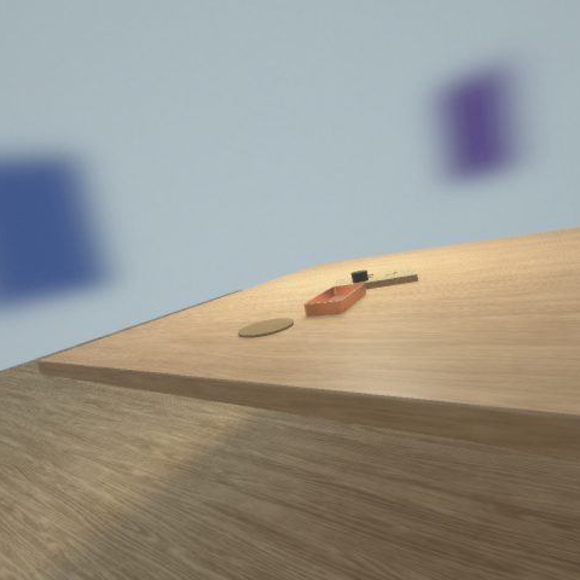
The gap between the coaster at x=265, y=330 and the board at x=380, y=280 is 0.192 metres.
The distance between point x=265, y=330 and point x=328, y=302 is 0.118 metres.
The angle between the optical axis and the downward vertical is 82°.
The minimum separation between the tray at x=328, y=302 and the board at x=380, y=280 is 0.027 metres.
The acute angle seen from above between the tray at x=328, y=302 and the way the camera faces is 29°.
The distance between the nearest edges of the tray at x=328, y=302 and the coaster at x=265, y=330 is 0.031 metres.
